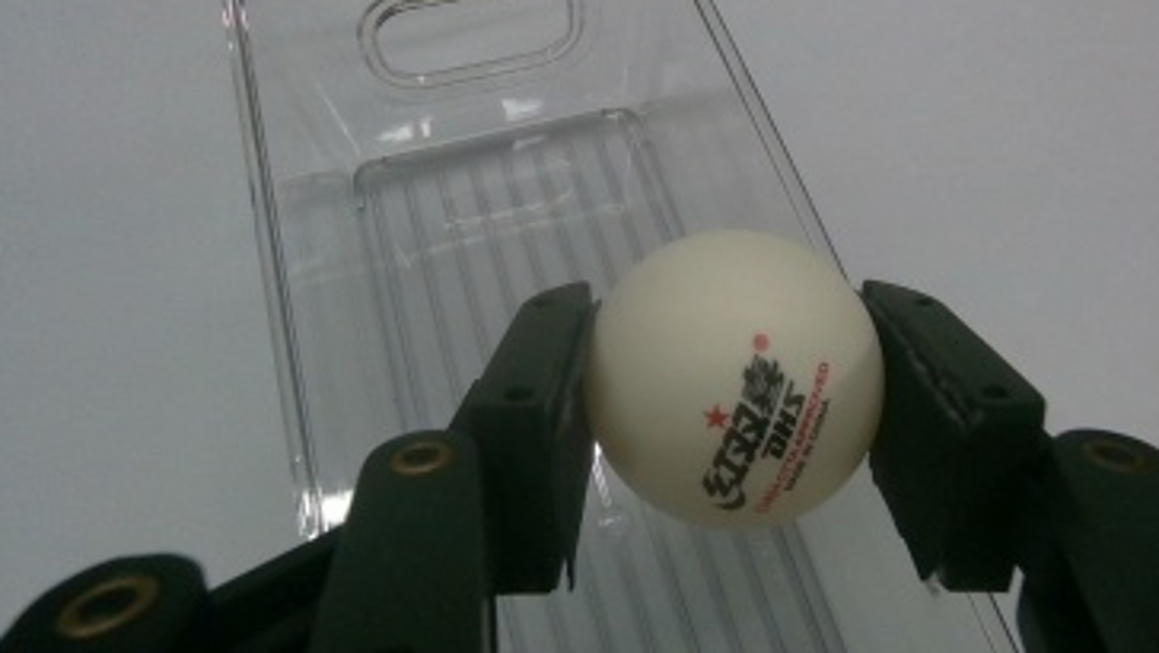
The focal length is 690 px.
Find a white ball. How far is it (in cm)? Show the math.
Position in the image: (737, 358)
Edge pixels: (719, 523), (748, 234)
Apparent span = sqrt((748 - 719)^2 + (523 - 234)^2) = 290 px
Real span: about 3.3 cm
Depth = focal length * real span / apparent span = 690 * 3.3 / 290 = 7.9 cm
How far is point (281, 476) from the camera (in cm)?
18.0
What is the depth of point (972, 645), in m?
0.179
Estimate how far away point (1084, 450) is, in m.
0.061
